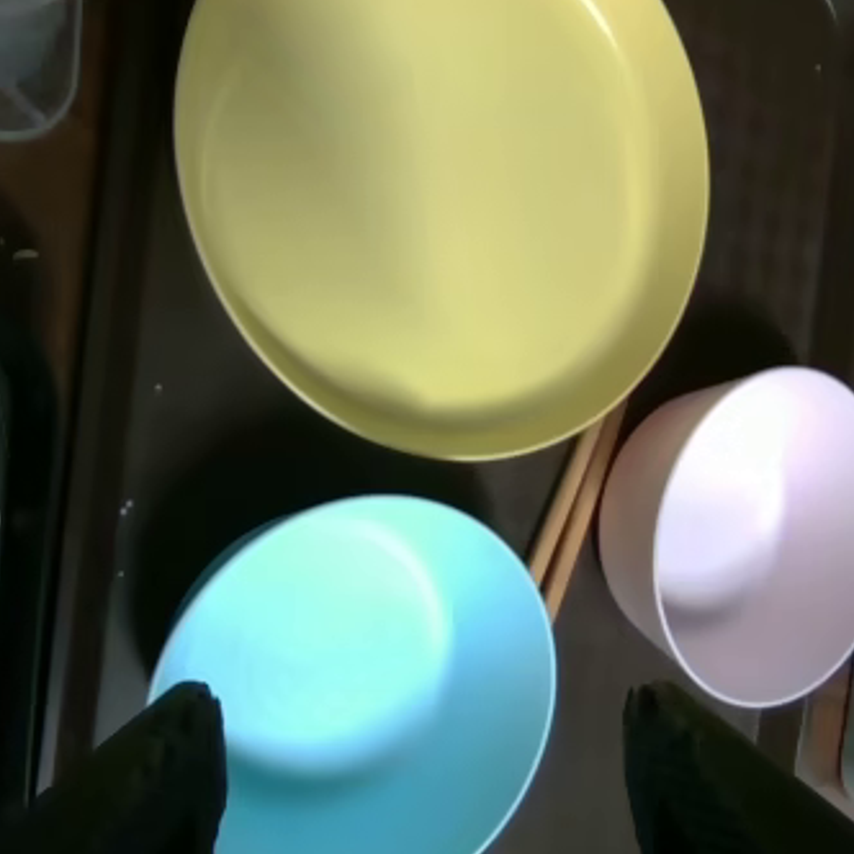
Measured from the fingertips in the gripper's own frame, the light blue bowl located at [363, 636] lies 1.7 centimetres left, 10.6 centimetres down and 14.1 centimetres forward.
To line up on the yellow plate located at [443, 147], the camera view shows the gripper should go up.
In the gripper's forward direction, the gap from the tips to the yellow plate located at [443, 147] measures 21.2 centimetres.
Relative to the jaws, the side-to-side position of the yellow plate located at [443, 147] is 0.8 centimetres right.
